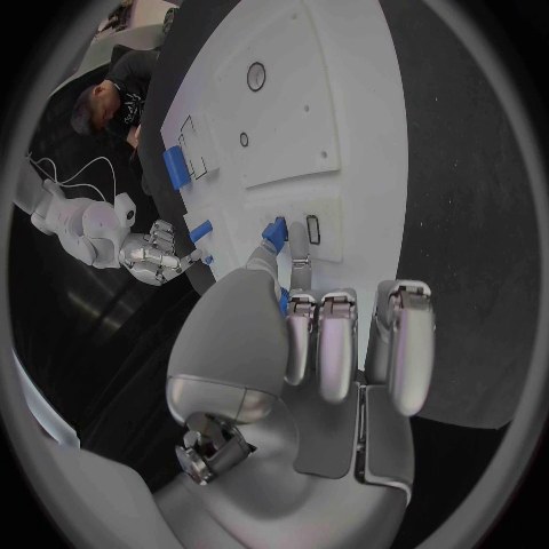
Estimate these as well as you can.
closer one (the point at (363, 228), the small blue peg at pixel (275, 232))	The point at (363, 228)
